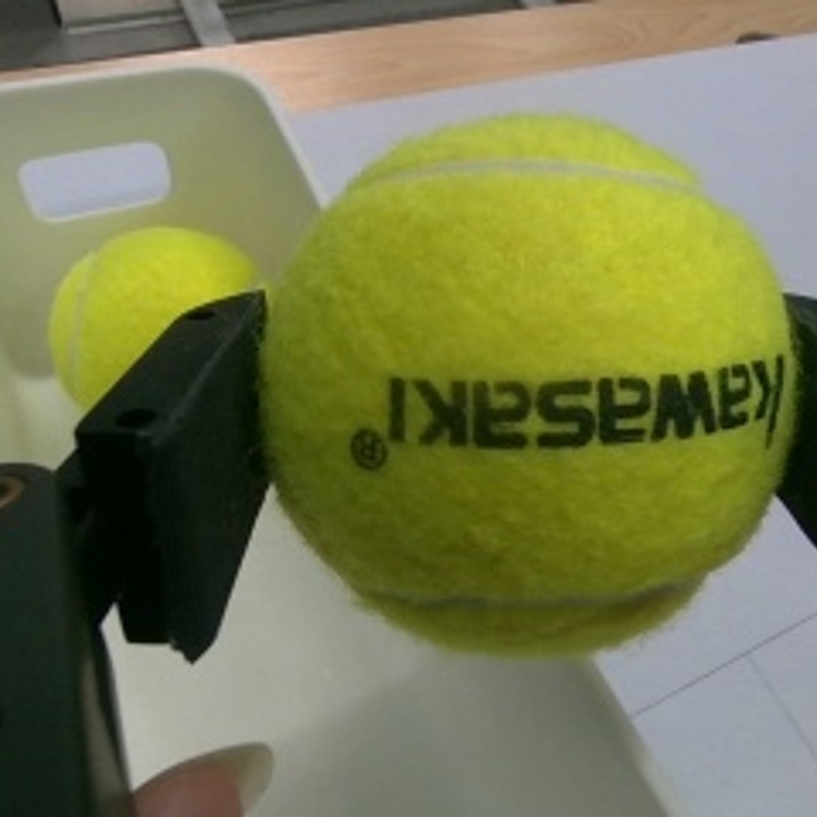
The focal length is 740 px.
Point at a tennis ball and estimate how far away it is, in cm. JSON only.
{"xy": [525, 355], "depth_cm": 6.2}
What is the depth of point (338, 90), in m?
0.408
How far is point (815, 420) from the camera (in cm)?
9.2
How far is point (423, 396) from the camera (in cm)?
6.4
